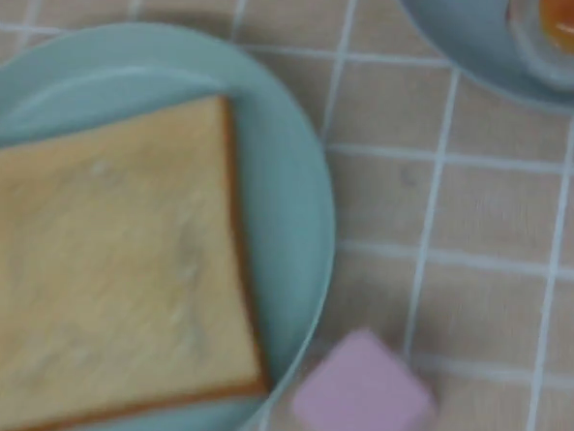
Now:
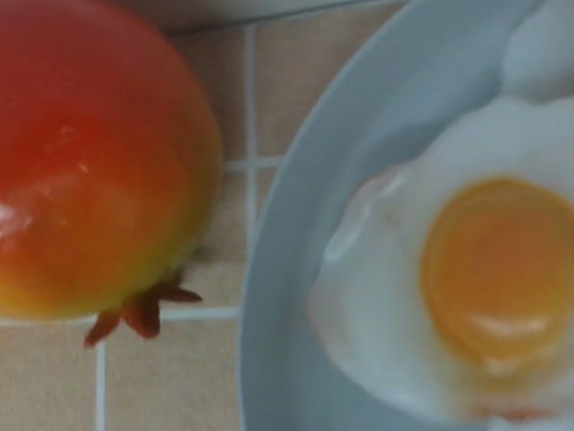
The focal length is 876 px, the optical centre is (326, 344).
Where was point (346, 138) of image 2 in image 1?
out of view
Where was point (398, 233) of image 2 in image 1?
out of view
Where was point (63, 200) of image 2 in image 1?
out of view
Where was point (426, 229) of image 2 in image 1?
out of view
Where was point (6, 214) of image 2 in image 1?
out of view
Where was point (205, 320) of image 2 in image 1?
out of view
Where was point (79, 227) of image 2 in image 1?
out of view
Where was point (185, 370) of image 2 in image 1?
out of view
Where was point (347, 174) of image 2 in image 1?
out of view
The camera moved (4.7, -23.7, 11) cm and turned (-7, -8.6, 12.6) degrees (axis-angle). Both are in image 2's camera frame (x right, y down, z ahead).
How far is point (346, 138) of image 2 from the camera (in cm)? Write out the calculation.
Match in image 1: out of view, so can't triangulate
Estimated depth ≈ 21.6 cm
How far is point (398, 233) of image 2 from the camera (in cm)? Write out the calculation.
Match in image 1: out of view, so can't triangulate
Estimated depth ≈ 21.3 cm
